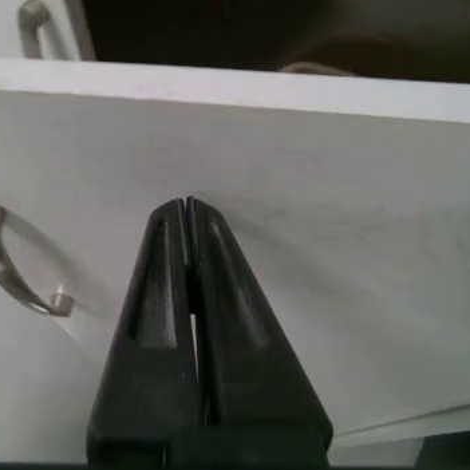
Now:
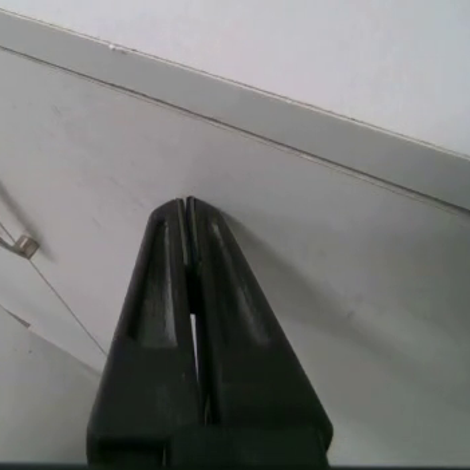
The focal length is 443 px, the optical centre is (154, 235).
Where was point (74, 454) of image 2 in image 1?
hidden
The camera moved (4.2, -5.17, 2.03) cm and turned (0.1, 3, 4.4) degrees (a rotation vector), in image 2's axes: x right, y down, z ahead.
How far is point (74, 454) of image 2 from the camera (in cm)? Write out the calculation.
Same point in image 1: hidden, so can't triangulate
Depth ≈ 88.7 cm
